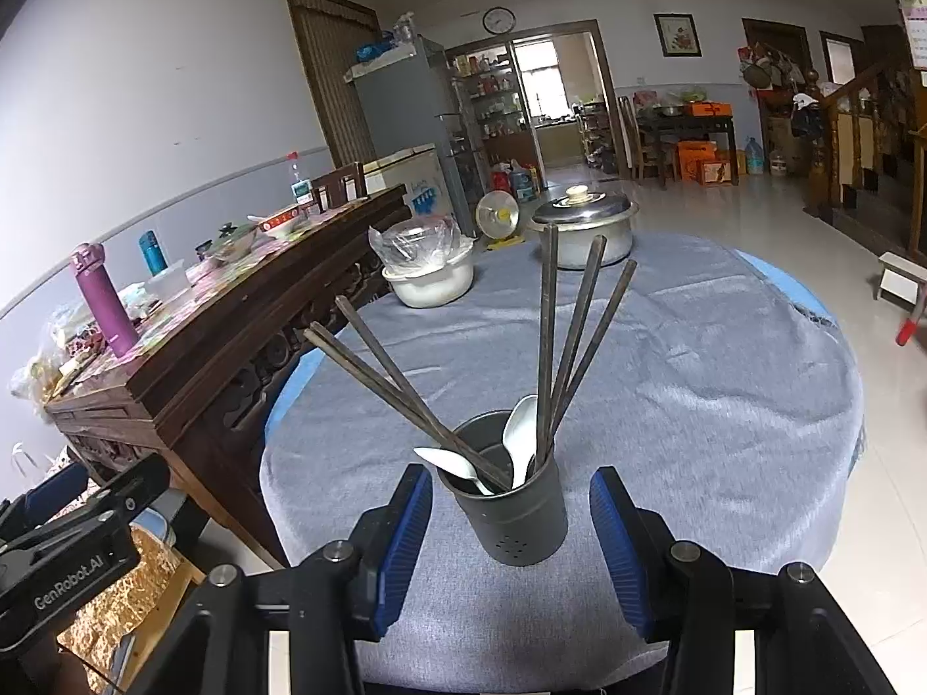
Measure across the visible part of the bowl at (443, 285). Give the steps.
Real size ≈ 15.3 cm
Edges: (394, 291), (473, 269)
Apparent size = √((473 − 394)² + (291 − 269)²) = 82 px
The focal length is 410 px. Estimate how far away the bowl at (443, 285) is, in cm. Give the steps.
Depth = focal length × real size / apparent size = 410 × 15.3 / 82 = 76.5 cm
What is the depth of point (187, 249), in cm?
125.2
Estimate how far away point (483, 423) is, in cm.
30.0
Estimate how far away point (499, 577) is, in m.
0.289
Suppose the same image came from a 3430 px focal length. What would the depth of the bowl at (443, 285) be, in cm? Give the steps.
Depth = focal length × real size / apparent size = 3430 × 15.3 / 82 = 640.0 cm
